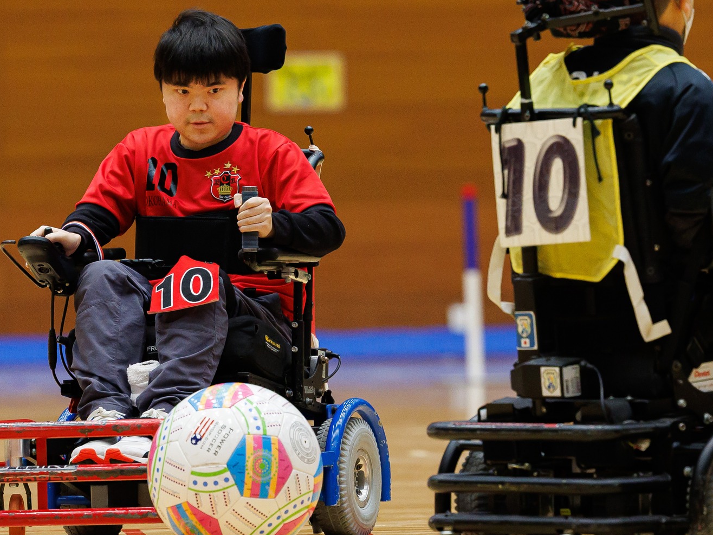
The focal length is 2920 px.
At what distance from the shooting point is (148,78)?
1086 inches

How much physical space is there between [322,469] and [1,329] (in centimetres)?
2014

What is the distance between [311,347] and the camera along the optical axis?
8.24 m

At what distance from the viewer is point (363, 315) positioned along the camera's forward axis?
2756 cm

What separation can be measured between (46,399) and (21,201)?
31.8 feet

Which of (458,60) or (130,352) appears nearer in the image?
(130,352)

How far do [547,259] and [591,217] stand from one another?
0.26m

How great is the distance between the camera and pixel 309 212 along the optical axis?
7.76m

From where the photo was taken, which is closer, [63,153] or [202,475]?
[202,475]

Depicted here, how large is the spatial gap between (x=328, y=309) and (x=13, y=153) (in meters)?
3.30

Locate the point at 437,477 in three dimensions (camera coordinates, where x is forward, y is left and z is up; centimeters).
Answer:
(665, -18, -48)

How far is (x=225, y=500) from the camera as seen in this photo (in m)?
6.51

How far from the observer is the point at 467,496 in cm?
673

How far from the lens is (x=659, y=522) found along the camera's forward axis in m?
6.10

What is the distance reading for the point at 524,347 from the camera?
22.0 feet

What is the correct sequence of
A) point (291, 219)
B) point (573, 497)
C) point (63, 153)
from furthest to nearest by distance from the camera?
point (63, 153) → point (291, 219) → point (573, 497)

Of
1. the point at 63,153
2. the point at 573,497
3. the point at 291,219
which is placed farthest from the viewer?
the point at 63,153

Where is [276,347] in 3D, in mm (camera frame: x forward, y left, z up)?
(7715, 213, -211)

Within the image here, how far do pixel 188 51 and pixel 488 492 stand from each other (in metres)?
1.95

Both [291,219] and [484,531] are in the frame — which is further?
[291,219]

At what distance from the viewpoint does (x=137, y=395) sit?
751 cm

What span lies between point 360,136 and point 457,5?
1.54 metres

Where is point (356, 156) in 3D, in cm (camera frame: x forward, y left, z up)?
(2761, 0, 105)
